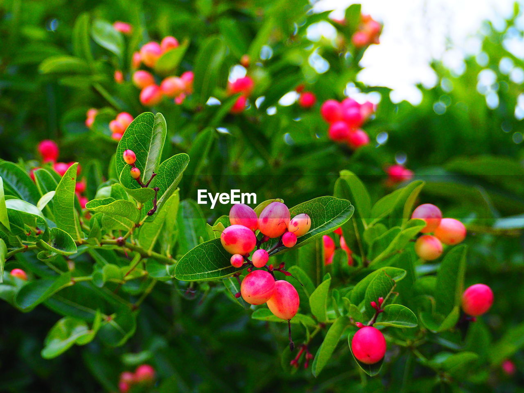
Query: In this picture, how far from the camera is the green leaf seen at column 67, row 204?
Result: 13.1 inches
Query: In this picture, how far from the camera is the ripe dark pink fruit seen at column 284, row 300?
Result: 12.9 inches
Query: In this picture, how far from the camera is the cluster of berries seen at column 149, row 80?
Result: 20.0 inches
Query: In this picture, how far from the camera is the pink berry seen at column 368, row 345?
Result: 13.1 inches
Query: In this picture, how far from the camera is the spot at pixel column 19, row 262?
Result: 15.9 inches
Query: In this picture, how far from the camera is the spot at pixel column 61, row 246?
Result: 13.0 inches
